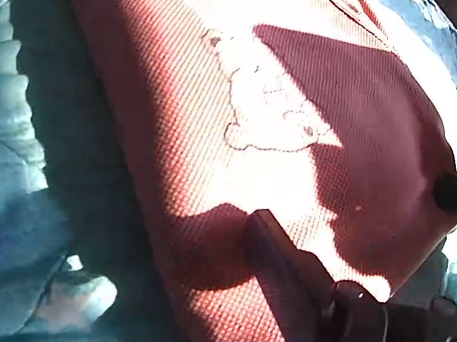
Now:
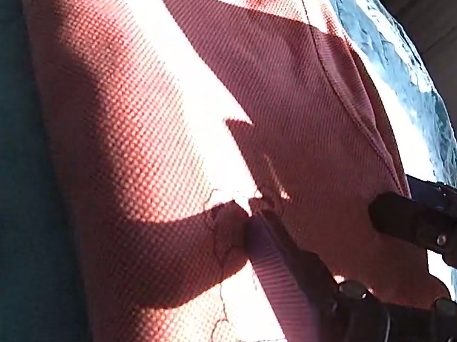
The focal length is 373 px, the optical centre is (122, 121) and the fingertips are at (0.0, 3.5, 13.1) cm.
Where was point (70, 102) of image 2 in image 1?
out of view
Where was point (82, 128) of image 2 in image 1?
[108, 14]
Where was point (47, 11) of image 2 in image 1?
out of view
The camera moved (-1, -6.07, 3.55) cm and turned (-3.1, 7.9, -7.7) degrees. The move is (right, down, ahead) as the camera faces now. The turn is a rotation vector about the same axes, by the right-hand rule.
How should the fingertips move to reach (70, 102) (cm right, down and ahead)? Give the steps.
Match in image 1: out of view, so can't triangulate
Depth by eye ≈ 11.6 cm
Right of the camera = (x - centre x) * depth / focal length = (70 - 122) * 11.6 / 373 = -1.6 cm
Down from the camera = (y - centre y) * depth / focal length = (102 - 121) * 11.6 / 373 = -0.6 cm
Offset = (right, down, depth) - fingertips = (-1.6, -0.6, 11.6) - (0.0, 3.5, 13.1) = (-1.6, -4.1, -1.5) cm
Would closing now pinch that exact spot? no
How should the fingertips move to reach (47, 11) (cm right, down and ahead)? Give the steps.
Match in image 1: out of view, so can't triangulate
Depth by eye ≈ 12.8 cm
Right of the camera ≈ -2.7 cm
Down from the camera ≈ -4.0 cm
Offset = (right, down, depth) - fingertips = (-2.7, -4.0, 12.8) - (0.0, 3.5, 13.1) = (-2.7, -7.5, -0.3) cm
Would closing now pinch that exact spot? no
